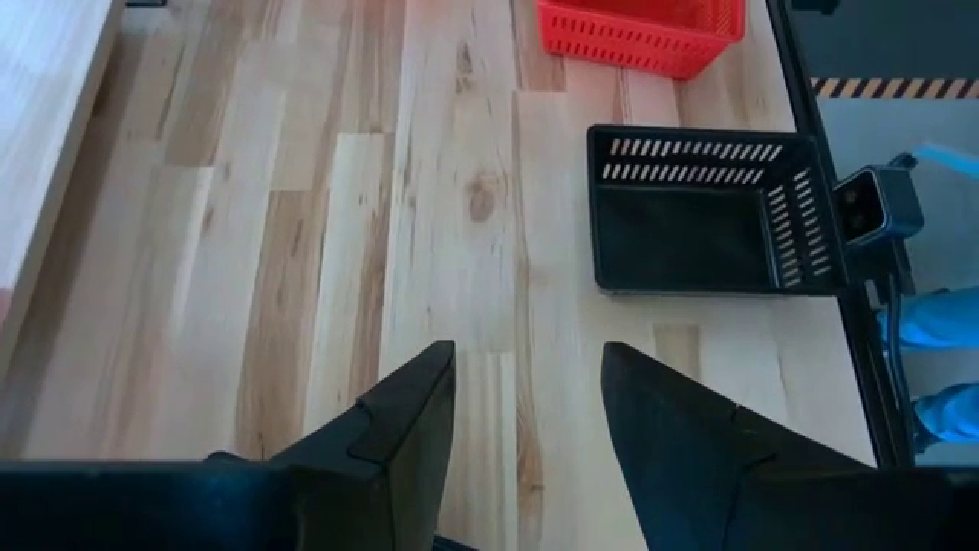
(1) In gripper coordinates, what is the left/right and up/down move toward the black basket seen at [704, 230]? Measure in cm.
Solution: 14.4 cm to the right and 3.4 cm down
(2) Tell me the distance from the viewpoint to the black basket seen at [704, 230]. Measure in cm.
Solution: approx. 36.3 cm
